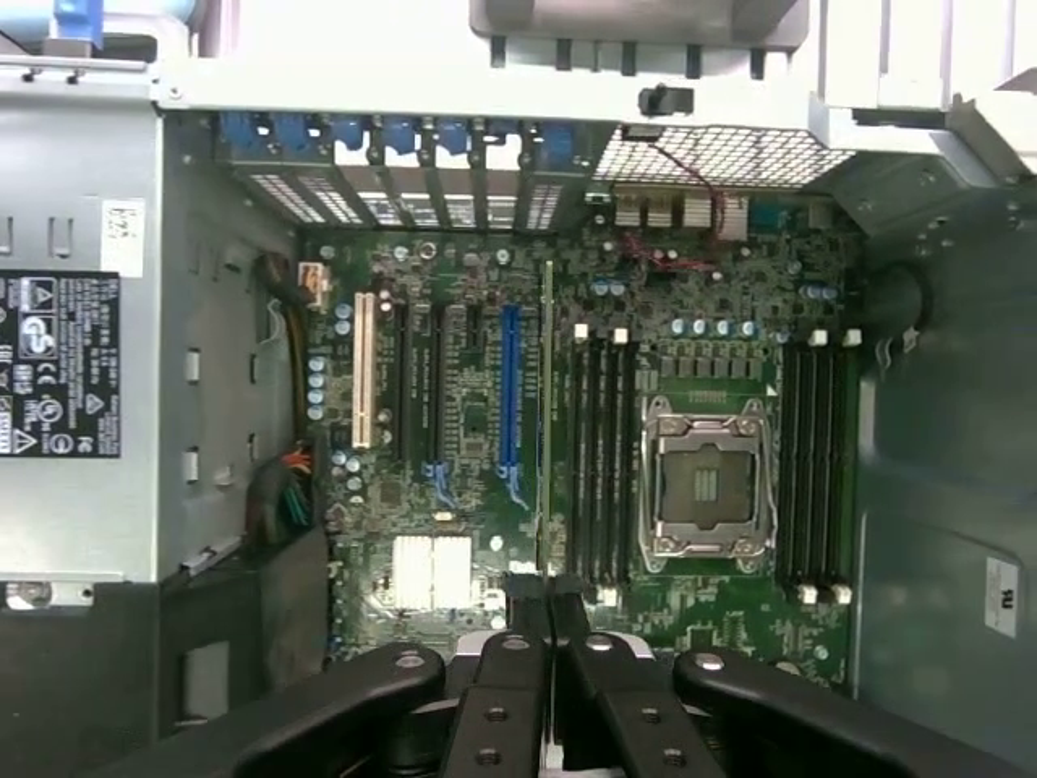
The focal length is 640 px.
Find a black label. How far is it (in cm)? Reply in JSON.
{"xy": [57, 365], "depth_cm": 21.7}
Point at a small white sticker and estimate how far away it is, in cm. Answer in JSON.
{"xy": [122, 235], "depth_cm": 21.7}
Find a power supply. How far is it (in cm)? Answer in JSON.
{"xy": [98, 504], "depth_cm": 21.9}
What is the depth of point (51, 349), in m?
0.216
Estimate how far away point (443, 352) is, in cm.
36.1
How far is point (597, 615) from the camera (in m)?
0.371
